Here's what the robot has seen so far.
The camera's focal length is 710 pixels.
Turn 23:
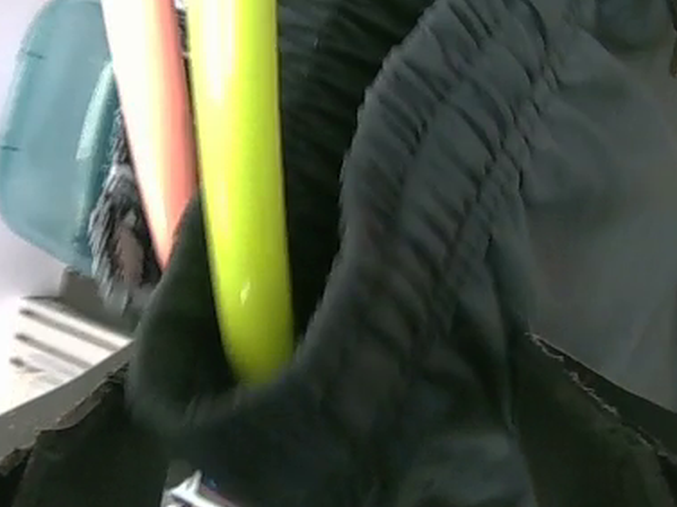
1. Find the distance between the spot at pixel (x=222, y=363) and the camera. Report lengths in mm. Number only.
110
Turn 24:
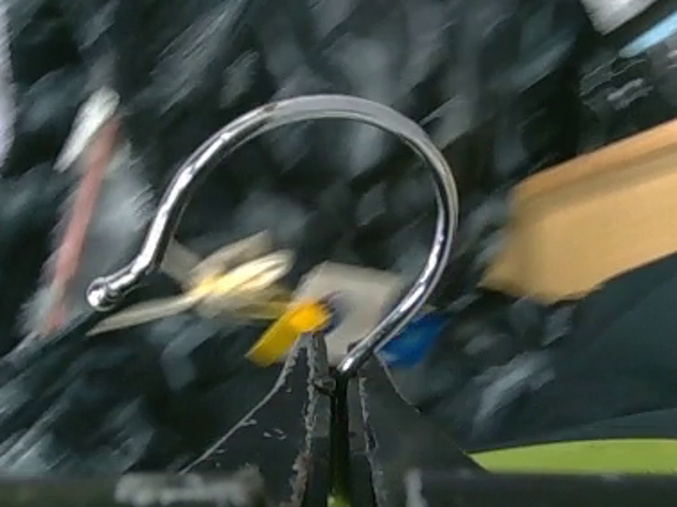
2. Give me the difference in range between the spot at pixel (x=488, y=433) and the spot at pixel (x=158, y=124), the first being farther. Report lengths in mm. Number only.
191
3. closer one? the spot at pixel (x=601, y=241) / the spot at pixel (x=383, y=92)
spot at pixel (x=383, y=92)
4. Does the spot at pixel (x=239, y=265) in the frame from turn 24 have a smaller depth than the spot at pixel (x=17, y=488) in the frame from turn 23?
no
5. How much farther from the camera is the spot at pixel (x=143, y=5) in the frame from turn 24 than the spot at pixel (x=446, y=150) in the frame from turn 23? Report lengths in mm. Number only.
218
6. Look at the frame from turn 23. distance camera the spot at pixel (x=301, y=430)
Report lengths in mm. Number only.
109
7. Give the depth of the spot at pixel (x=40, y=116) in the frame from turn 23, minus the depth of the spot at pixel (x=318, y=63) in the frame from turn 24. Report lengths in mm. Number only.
351
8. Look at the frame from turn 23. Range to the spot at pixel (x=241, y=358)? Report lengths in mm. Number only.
108
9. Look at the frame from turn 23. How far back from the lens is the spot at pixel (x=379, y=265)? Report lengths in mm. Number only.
110
